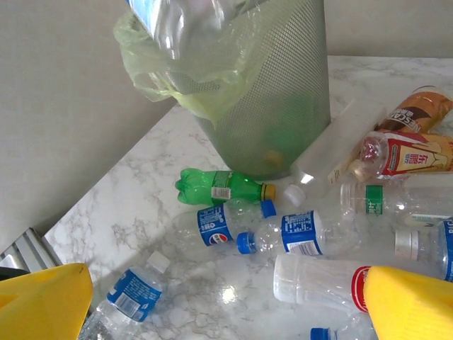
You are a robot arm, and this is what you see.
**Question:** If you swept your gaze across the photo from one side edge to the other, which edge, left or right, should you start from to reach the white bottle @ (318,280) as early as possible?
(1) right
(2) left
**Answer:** 1

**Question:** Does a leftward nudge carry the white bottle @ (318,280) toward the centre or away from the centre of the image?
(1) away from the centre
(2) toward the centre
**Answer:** 2

